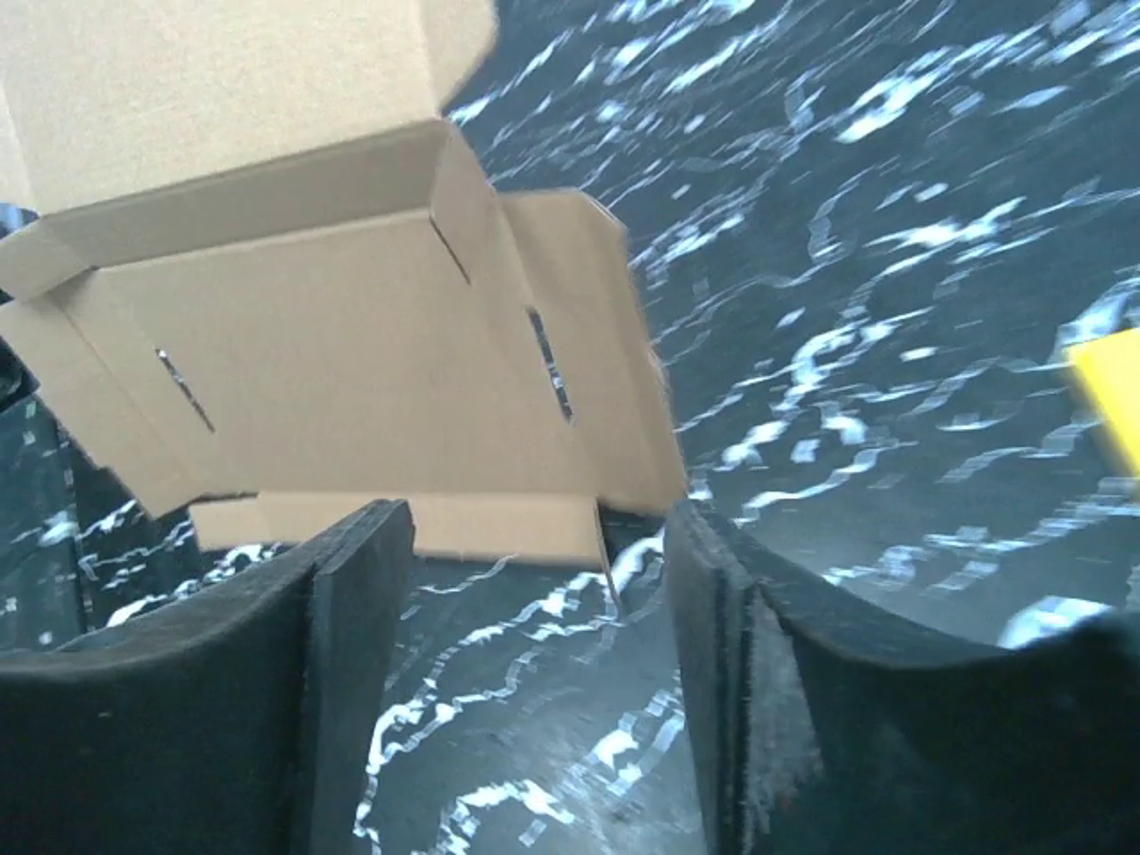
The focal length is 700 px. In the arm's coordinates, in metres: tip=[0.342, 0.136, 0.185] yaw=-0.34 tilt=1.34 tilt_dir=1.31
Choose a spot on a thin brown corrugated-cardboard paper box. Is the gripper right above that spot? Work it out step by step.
Thin brown corrugated-cardboard paper box: at (287, 303)
Going straight down, the gripper lands at: (665, 639)
Offset right in the picture: about -0.122 m
Offset up in the picture: about 0.117 m
Picture right, in the arm's axes = (cos(yaw), sin(yaw)) = (cos(-0.34), sin(-0.34)) = (0.943, -0.333)
Picture up, in the arm's axes = (-sin(yaw), cos(yaw)) = (0.333, 0.943)
Move = offset right * picture right + offset up * picture up = -0.122 * (0.943, -0.333) + 0.117 * (0.333, 0.943) = (-0.076, 0.151) m
Goal = tip + move = (0.342, 0.136) + (-0.076, 0.151) = (0.266, 0.287) m
Length of the move = sqrt((-0.076)^2 + 0.151^2) = 0.169 m
Lined up (within 0.02 m)? 0.169 >= 0.02, so no
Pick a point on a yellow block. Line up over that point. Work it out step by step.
Yellow block: at (1107, 364)
Going straight down, the gripper lands at: (665, 639)
Offset right in the picture: about 0.189 m
Offset up in the picture: about 0.093 m
Picture right, in the arm's axes = (cos(yaw), sin(yaw)) = (cos(-0.34), sin(-0.34)) = (0.943, -0.333)
Picture up, in the arm's axes = (-sin(yaw), cos(yaw)) = (0.333, 0.943)
Move = offset right * picture right + offset up * picture up = 0.189 * (0.943, -0.333) + 0.093 * (0.333, 0.943) = (0.209, 0.025) m
Goal = tip + move = (0.342, 0.136) + (0.209, 0.025) = (0.551, 0.161) m
Length of the move = sqrt(0.209^2 + 0.025^2) = 0.210 m
Lined up before the move (within 0.02 m)? 0.210 >= 0.02, so no
